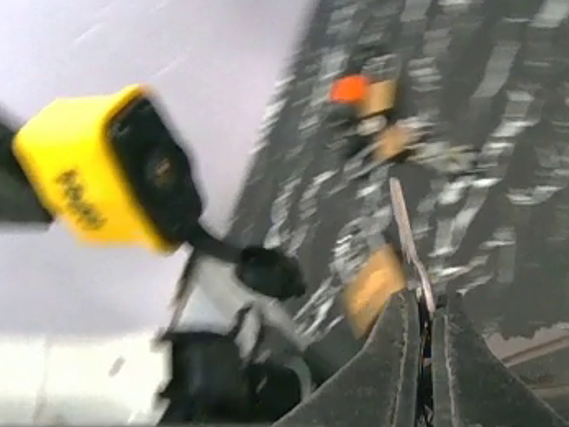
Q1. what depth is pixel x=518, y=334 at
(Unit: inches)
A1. Maybe 18.6 in.

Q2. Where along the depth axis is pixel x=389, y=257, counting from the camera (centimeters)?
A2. 59.3 cm or so.

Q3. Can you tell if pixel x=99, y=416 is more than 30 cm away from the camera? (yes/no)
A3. Yes

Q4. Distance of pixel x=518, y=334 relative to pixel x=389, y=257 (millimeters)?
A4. roughly 148 mm

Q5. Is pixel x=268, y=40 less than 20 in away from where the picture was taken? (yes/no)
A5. No

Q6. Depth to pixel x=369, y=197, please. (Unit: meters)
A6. Pixel x=369, y=197 sits about 0.657 m away.

